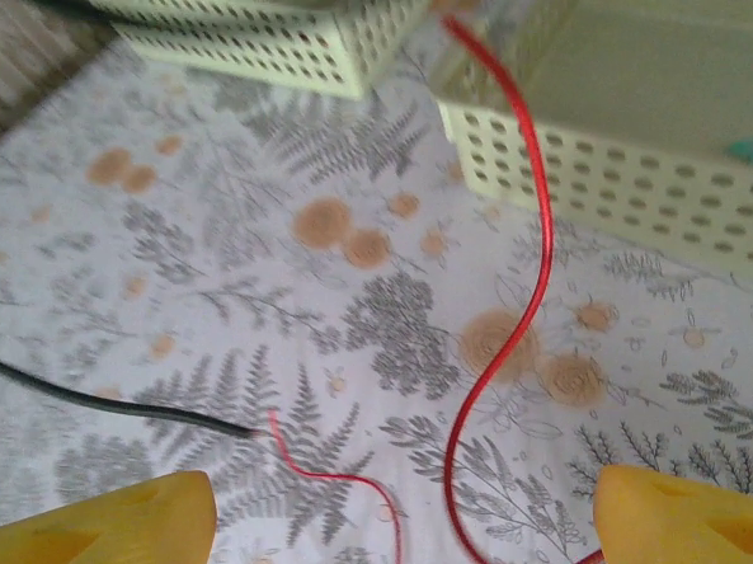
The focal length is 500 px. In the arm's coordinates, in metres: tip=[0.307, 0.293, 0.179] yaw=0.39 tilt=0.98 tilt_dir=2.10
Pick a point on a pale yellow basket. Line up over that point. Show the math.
Pale yellow basket: pixel (641, 89)
Going straight down, the gripper lands at: (476, 549)
Gap right in the image ≈ 0.137 m
Gap up in the image ≈ 0.267 m
Image right, in the arm's axes = (cos(yaw), sin(yaw)) = (cos(0.39), sin(0.39)) = (0.925, 0.380)
Image up, in the arm's axes = (-sin(yaw), cos(yaw)) = (-0.380, 0.925)
Move = gap right * image right + gap up * image up = 0.137 * (0.925, 0.380) + 0.267 * (-0.380, 0.925) = (0.025, 0.299) m
Target = tip + move = (0.307, 0.293) + (0.025, 0.299) = (0.332, 0.592) m
Length of the move = sqrt(0.025^2 + 0.299^2) = 0.300 m
Already lined up (within 0.02 m)? 0.300 >= 0.02, so no
